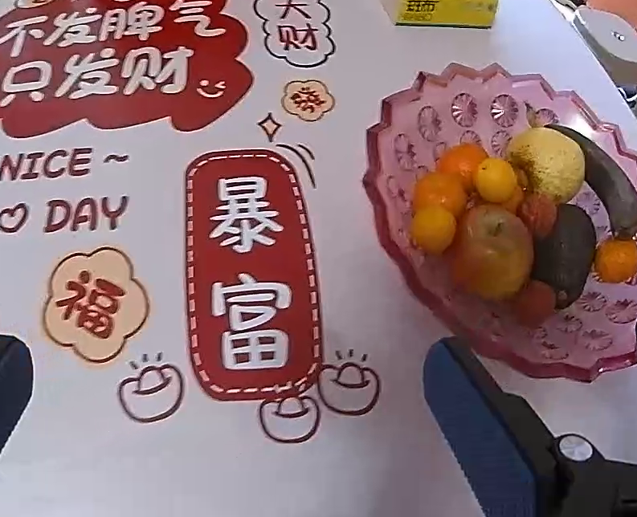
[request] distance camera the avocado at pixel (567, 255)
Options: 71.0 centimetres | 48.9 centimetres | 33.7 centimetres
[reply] 33.7 centimetres
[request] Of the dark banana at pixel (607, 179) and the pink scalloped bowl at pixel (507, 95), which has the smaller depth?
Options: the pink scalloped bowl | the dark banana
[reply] the dark banana
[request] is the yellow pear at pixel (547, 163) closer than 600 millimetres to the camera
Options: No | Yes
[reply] Yes
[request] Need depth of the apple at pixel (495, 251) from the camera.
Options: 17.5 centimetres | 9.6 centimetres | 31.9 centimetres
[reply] 31.9 centimetres
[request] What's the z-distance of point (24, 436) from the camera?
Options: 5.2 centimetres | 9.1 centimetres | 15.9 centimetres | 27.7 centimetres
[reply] 27.7 centimetres
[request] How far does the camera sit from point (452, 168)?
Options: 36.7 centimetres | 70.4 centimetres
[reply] 36.7 centimetres
